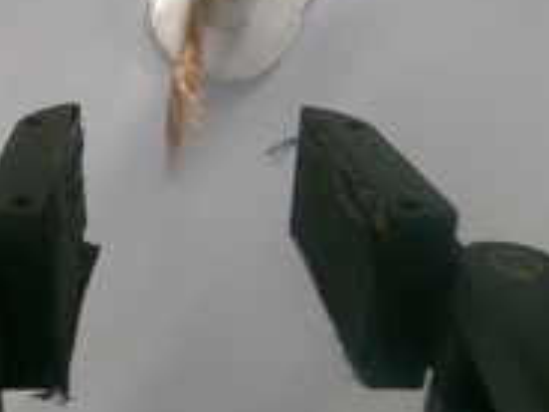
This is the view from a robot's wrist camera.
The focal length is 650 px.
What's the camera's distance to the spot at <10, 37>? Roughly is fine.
24 cm.
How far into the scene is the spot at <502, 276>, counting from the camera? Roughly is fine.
8 cm.
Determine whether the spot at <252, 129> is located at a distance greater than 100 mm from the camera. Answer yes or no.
Yes.
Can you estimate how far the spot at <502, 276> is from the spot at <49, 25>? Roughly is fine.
21 cm.
